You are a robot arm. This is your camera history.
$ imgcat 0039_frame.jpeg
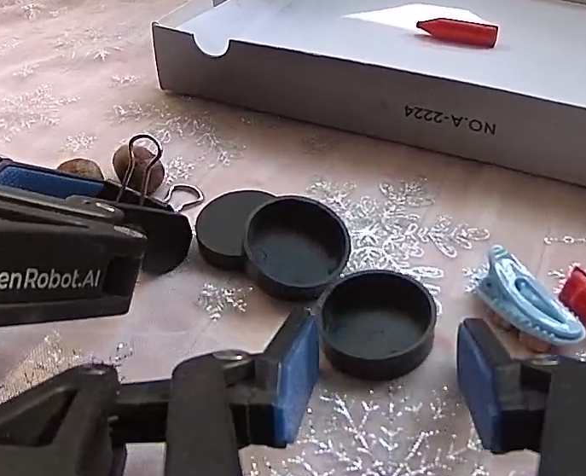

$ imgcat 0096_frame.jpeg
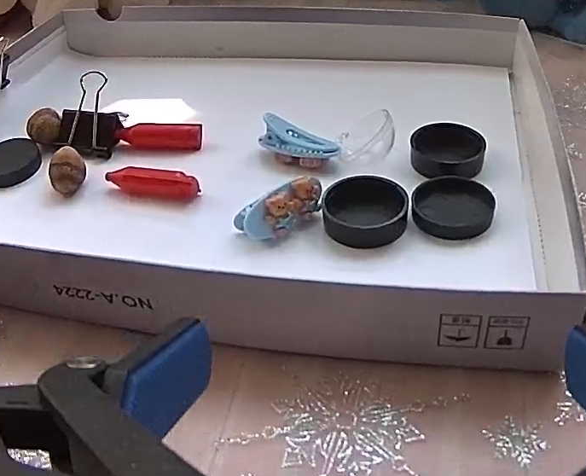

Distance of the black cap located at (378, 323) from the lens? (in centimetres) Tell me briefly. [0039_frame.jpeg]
Its depth is about 18 centimeters.
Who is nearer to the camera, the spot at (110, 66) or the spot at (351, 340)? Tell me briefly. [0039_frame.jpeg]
Should be the spot at (351, 340).
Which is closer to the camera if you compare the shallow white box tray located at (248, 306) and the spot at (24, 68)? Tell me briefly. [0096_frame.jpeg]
The shallow white box tray located at (248, 306) is closer.
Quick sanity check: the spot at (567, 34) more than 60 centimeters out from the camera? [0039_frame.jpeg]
No
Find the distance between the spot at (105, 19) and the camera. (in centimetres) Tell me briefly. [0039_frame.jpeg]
39 centimeters from the camera.
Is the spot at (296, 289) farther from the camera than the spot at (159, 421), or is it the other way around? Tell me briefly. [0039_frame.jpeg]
Farther: the spot at (296, 289)
